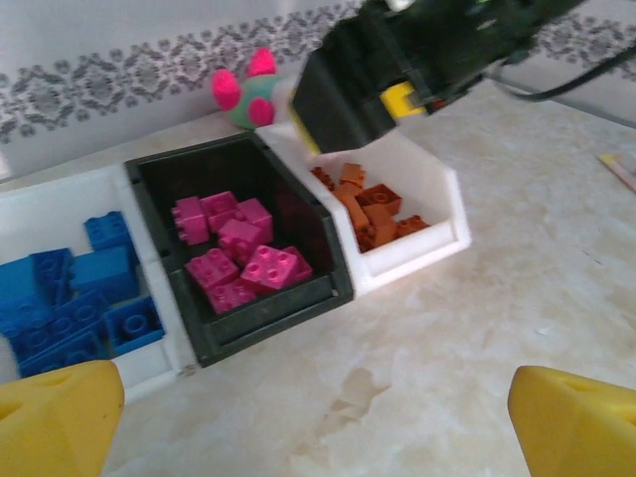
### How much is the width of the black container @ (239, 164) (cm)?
The black container @ (239, 164) measures 11.8 cm across.

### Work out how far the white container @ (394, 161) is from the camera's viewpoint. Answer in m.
The range from the camera to the white container @ (394, 161) is 0.385 m.

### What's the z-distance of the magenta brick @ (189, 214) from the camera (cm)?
The camera is separated from the magenta brick @ (189, 214) by 34.6 cm.

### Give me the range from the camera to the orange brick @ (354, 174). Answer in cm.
From where the picture was taken, the orange brick @ (354, 174) is about 39.9 cm away.

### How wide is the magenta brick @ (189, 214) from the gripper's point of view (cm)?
The magenta brick @ (189, 214) measures 2.6 cm across.

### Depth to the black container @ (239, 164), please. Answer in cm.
Relative to the camera, the black container @ (239, 164) sits at a depth of 37.2 cm.

